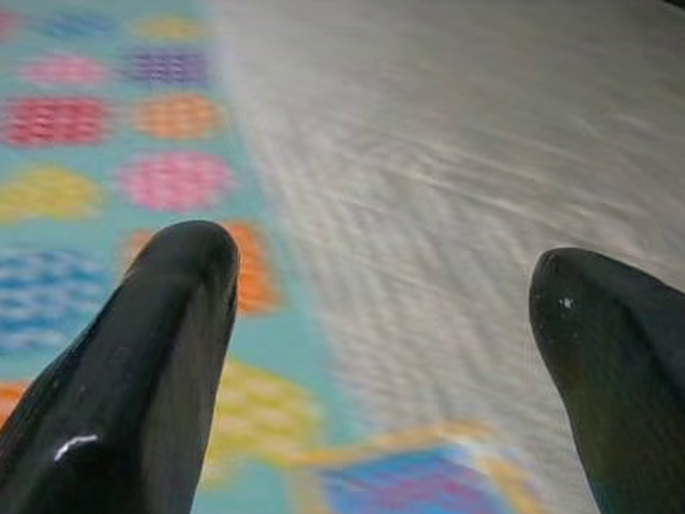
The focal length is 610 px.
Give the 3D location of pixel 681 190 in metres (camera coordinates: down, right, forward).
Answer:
(-0.088, 0.446, 0.797)

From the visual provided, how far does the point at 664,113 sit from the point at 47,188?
921 millimetres

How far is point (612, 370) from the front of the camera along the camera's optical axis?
0.079 m

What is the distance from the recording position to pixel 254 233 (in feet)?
2.057

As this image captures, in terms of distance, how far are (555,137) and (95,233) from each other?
630 millimetres

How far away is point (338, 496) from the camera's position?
1.360 ft

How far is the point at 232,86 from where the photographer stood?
888 millimetres

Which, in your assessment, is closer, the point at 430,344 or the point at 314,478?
the point at 314,478

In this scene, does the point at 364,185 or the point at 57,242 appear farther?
the point at 364,185

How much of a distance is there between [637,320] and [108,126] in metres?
0.779

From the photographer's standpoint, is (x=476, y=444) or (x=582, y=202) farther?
(x=582, y=202)

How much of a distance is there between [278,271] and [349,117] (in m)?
0.346

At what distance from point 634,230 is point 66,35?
878 millimetres

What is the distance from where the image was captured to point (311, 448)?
0.443m

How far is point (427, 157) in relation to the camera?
0.792 meters

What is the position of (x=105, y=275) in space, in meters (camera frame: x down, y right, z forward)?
(0.017, -0.213, 0.558)

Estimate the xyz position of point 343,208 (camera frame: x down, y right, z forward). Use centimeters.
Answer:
(-5.4, 0.1, 68.1)

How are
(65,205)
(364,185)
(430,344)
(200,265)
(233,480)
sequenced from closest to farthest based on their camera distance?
(200,265) < (233,480) < (430,344) < (65,205) < (364,185)

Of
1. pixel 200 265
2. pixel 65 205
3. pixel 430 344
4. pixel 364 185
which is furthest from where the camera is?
pixel 364 185

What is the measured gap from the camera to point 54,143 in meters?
0.720

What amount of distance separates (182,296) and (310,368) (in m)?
0.431

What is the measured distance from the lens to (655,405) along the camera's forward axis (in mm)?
69

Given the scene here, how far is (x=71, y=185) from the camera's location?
0.657 m
